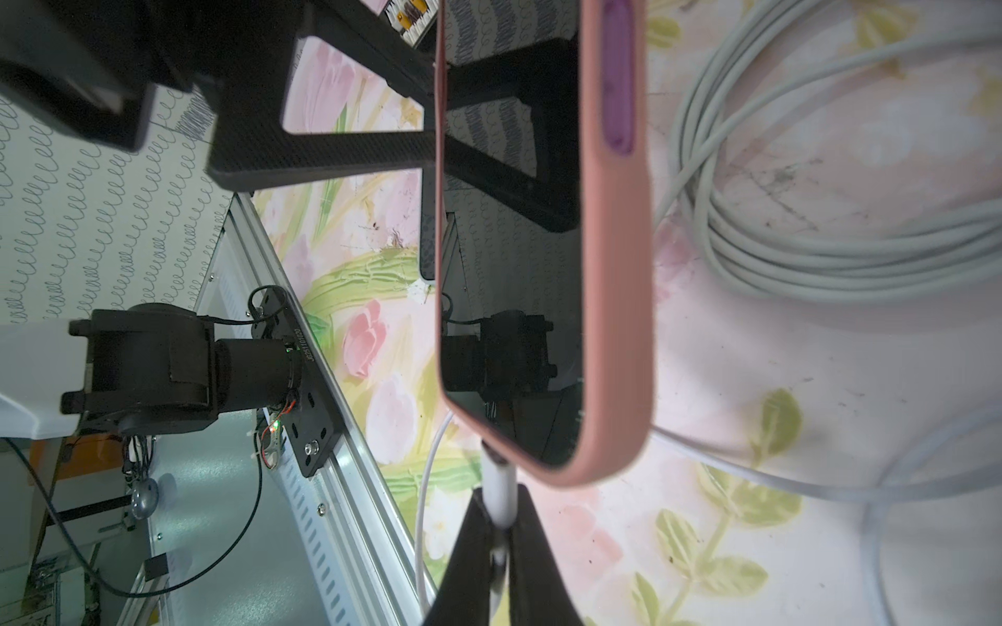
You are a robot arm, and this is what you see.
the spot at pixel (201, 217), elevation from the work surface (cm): 2.7
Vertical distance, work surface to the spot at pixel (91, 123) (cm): 17.5
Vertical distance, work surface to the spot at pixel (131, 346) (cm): 12.6
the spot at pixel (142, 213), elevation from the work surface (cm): 8.6
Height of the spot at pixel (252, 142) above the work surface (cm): 14.8
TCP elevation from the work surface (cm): 10.1
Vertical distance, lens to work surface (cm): 18.3
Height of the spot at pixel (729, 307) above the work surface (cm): 0.0
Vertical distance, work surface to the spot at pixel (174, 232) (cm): 5.1
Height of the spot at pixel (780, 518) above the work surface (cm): 0.0
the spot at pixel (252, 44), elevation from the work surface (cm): 15.0
